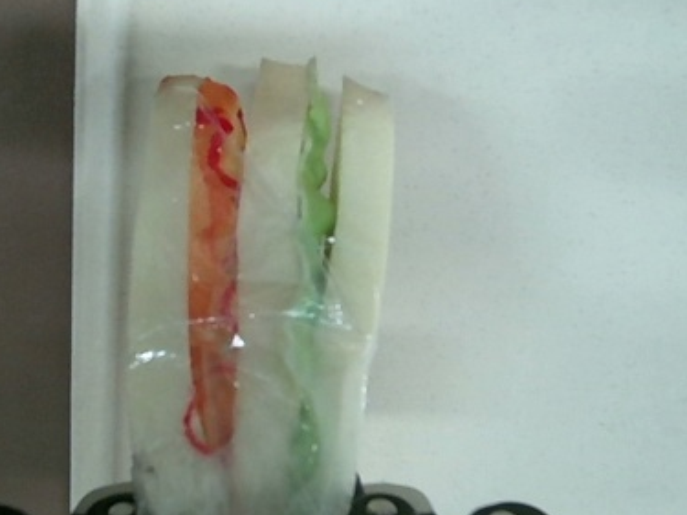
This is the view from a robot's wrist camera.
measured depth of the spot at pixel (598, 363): 9 in
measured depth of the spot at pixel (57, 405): 9 in
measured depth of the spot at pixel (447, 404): 9 in
